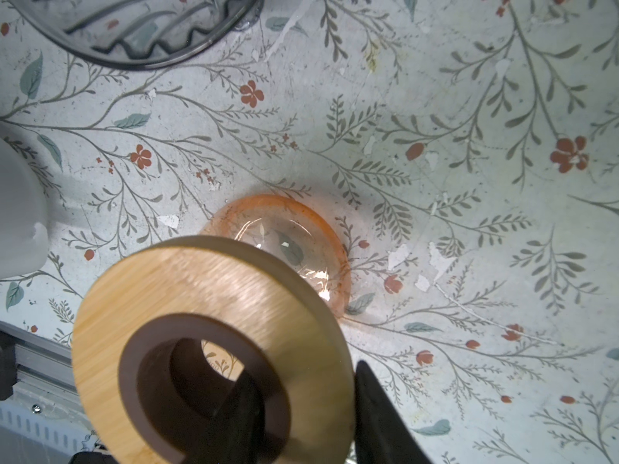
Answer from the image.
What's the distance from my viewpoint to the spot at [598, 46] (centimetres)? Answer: Depth: 12.5 centimetres.
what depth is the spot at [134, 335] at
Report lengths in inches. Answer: The depth is 3.3 inches.
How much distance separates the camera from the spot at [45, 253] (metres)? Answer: It's about 0.170 metres away.
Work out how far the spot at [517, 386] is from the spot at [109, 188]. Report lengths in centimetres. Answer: Around 31.4 centimetres.
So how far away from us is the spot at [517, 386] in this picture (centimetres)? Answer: That's 17.9 centimetres.
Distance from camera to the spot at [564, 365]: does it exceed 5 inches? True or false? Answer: True.
